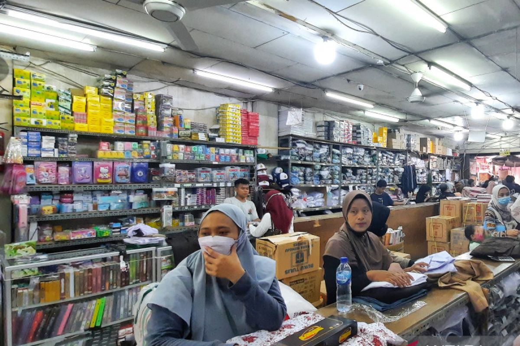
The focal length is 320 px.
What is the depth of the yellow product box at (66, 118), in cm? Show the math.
Opposite edges: (59, 118), (73, 118)
True size: about 18.7 cm
Apparent size = 73 - 59 = 14 px
Distance = focal length * true size / apparent size = 320 * 18.7 / 14 = 427.4 cm
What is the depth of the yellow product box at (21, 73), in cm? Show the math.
Opposite edges: (13, 72), (30, 75)
True size: about 21.6 cm
Apparent size = sqrt((30 - 13)^2 + (75 - 72)^2) = 17 px
Distance = focal length * true size / apparent size = 320 * 21.6 / 17 = 406.6 cm
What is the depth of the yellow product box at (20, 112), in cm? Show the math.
Opposite edges: (13, 111), (30, 112)
True size: about 20.5 cm
Apparent size = sqrt((30 - 13)^2 + (112 - 111)^2) = 17 px
Distance = focal length * true size / apparent size = 320 * 20.5 / 17 = 385.9 cm
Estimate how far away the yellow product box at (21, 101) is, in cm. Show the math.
Opposite edges: (12, 101), (30, 102)
True size: about 20.9 cm
Apparent size = sqrt((30 - 12)^2 + (102 - 101)^2) = 18 px
Distance = focal length * true size / apparent size = 320 * 20.9 / 18 = 371.6 cm
